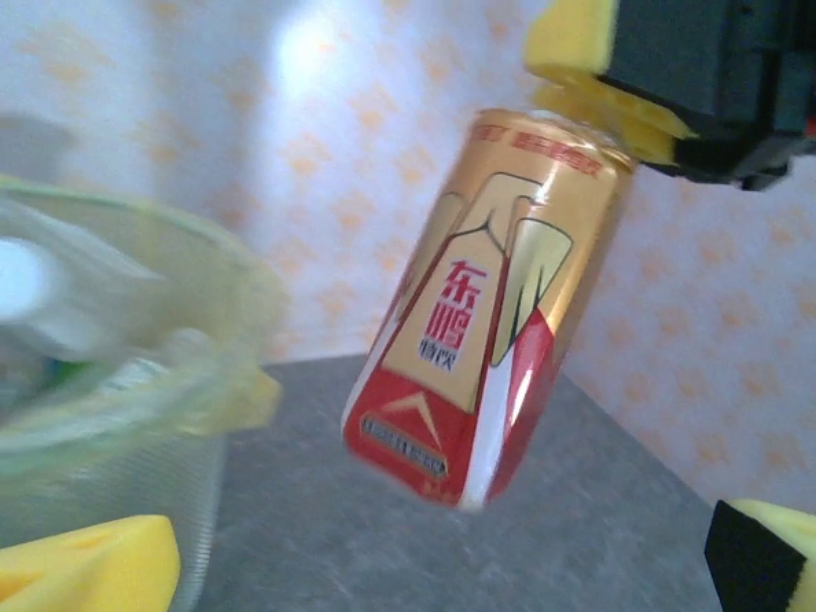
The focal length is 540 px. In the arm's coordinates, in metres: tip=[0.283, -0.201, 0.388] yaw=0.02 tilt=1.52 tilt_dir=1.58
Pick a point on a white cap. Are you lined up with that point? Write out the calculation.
White cap: at (29, 266)
Where the gripper would land, going straight down: below the picture
Offset right in the picture ≈ -0.179 m
Offset up in the picture ≈ 0.163 m
Picture right, in the arm's axes = (cos(yaw), sin(yaw)) = (cos(0.02), sin(0.02)) = (1.000, 0.020)
Picture up, in the arm's axes = (-sin(yaw), cos(yaw)) = (-0.020, 1.000)
Move = offset right · picture right + offset up · picture up = -0.179 · (1.000, 0.020) + 0.163 · (-0.020, 1.000) = (-0.182, 0.159) m
New position = tip + move = (0.283, -0.201) + (-0.182, 0.159) = (0.101, -0.042) m
Length of the move = √((-0.182)² + 0.159²) = 0.242 m
Lined up (within 0.02 m)? 0.242 ≥ 0.02, so no
